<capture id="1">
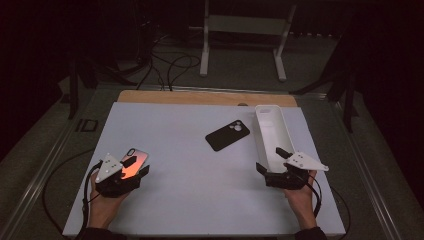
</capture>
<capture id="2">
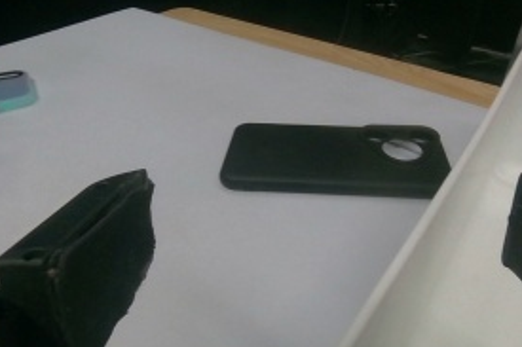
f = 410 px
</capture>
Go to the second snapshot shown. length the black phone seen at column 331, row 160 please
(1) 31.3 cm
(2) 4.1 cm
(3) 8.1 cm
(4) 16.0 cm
(4)
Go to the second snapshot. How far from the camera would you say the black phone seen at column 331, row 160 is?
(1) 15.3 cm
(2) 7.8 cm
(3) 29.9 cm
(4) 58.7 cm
(3)
